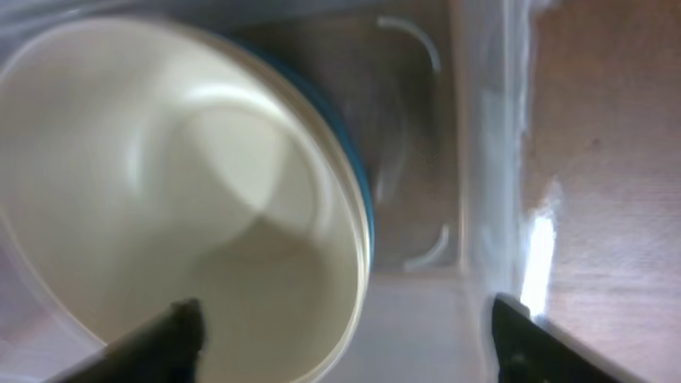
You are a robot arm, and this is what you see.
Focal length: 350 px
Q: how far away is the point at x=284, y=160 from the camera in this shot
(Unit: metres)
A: 0.186 metres
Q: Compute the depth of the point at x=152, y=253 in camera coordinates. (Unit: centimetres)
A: 20.1 centimetres
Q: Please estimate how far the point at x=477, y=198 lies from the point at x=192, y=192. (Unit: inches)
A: 6.7 inches
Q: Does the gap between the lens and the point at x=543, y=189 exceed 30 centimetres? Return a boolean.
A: false
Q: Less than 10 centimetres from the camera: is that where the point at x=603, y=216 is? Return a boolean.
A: false
